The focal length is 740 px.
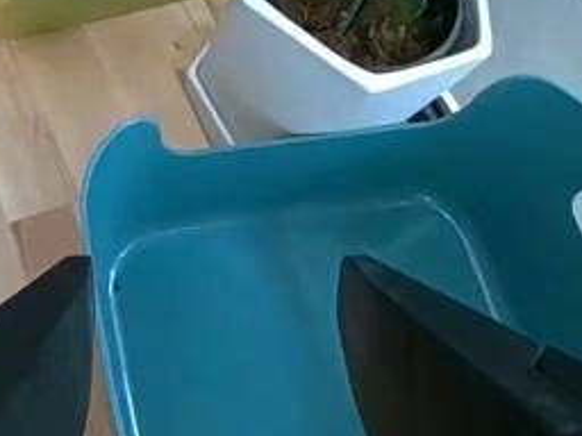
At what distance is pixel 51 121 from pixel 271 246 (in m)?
0.156

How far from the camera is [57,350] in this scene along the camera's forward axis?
0.077m

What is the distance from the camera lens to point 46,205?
1.366ft

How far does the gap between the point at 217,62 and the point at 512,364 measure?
35.9 centimetres

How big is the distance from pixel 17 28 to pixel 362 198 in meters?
0.242

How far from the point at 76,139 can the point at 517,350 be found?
1.294 ft

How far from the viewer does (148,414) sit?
0.389 m

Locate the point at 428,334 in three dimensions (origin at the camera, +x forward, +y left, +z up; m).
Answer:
(0.083, -0.014, -0.012)

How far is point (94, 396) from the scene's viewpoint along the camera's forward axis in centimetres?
38.7

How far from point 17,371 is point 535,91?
0.379m

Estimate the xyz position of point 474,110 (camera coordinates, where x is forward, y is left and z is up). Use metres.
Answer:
(0.423, -0.097, 0.060)

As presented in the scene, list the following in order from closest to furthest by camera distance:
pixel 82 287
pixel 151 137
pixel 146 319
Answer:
1. pixel 82 287
2. pixel 151 137
3. pixel 146 319

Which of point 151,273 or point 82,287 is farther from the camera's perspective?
point 151,273

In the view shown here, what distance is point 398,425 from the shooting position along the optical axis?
3.59 inches

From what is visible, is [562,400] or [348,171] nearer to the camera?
[562,400]

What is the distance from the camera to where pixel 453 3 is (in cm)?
39.8

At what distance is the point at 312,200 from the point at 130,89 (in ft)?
0.445

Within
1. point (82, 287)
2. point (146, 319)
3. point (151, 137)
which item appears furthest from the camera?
point (146, 319)

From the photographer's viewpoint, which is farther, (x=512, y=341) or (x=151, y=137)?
(x=151, y=137)

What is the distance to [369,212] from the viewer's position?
1.573 ft

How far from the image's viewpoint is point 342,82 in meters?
0.353

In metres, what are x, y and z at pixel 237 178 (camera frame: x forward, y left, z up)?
(0.408, 0.031, 0.022)

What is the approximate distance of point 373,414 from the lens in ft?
0.323
